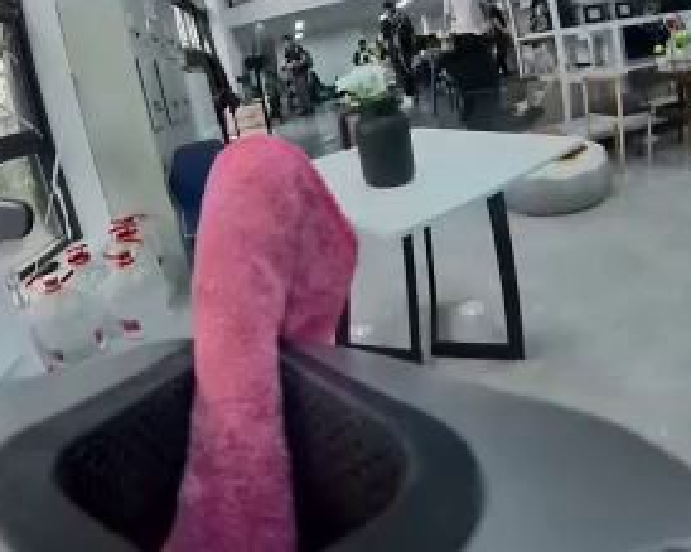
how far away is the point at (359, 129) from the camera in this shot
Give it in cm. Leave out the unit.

89.3

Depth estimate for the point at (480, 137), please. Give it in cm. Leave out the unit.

121.7

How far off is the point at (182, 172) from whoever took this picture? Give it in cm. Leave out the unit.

195.3

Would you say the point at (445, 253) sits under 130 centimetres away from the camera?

No.

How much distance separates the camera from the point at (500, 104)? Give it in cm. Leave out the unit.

289.7

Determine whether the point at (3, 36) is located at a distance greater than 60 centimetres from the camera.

Yes.

